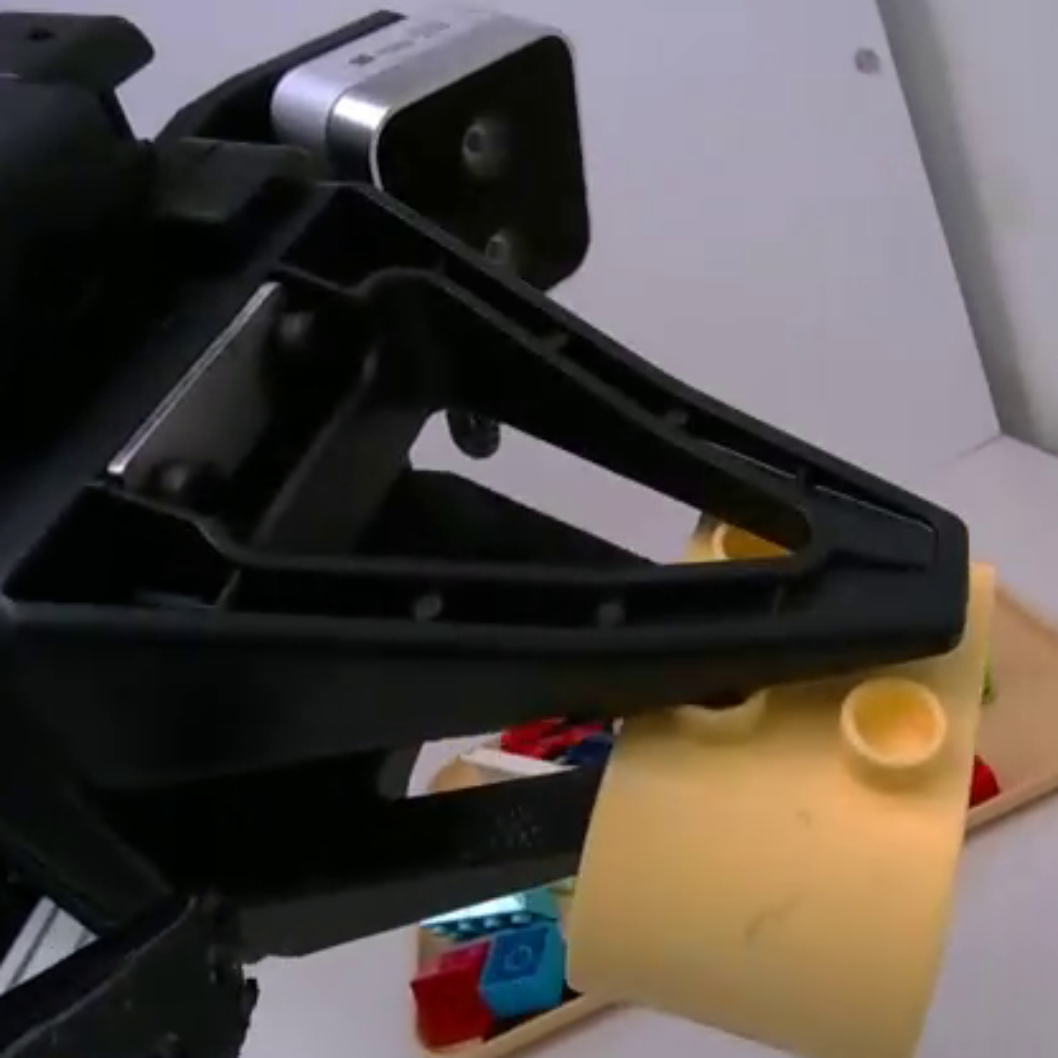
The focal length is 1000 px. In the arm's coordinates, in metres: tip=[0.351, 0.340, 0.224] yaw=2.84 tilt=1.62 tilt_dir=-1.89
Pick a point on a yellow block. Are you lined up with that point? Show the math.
Yellow block: at (787, 855)
Spot straight below the gripper: (674, 939)
Error right in the image ≈ 0.014 m
Error up in the image ≈ -0.004 m
Image right, in the arm's axes = (cos(yaw), sin(yaw)) = (cos(2.84), sin(2.84)) = (-0.955, 0.297)
Image up, in the arm's axes = (-sin(yaw), cos(yaw)) = (-0.297, -0.955)
Move = error right * image right + error up * image up = 0.014 * (-0.955, 0.297) + (-0.004) * (-0.297, -0.955) = (-0.012, 0.008) m
Target = tip + move = (0.351, 0.340) + (-0.012, 0.008) = (0.339, 0.348) m
Length of the move = sqrt((-0.012)^2 + 0.008^2) = 0.014 m
Lined up (within 0.02 m)? 0.014 < 0.02, so yes
